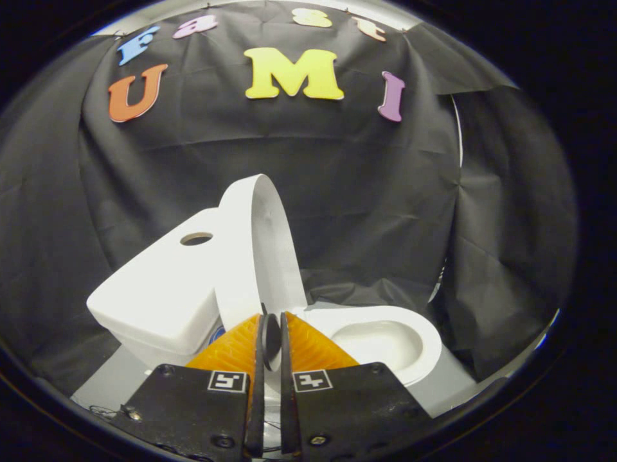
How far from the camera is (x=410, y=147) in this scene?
88.1 centimetres

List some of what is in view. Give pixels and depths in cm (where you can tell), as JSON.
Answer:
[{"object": "tank", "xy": [159, 292]}, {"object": "toilet lid", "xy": [259, 251]}, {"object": "open bowl", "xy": [388, 344], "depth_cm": 51.6}]

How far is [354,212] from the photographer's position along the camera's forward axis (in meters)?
1.038

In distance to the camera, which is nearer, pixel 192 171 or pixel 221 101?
pixel 221 101

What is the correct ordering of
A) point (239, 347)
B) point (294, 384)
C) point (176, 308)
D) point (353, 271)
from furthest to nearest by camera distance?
point (353, 271) → point (176, 308) → point (239, 347) → point (294, 384)

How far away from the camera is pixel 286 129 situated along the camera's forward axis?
76.7cm

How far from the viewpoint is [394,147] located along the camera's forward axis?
89.2 centimetres

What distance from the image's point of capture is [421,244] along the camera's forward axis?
3.500 feet

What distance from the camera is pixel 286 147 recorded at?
812mm

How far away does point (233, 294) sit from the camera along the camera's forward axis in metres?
0.133

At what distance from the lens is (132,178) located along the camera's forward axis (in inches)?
26.23

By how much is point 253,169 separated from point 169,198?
41.5cm

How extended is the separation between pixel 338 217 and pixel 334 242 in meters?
0.157

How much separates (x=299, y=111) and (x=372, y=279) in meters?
1.101

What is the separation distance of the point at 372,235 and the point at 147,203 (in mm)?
1166

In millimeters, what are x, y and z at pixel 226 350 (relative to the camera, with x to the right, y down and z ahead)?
(-41, 75, 87)

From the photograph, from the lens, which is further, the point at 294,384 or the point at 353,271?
the point at 353,271

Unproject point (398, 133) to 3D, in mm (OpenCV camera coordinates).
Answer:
(478, -552, 857)
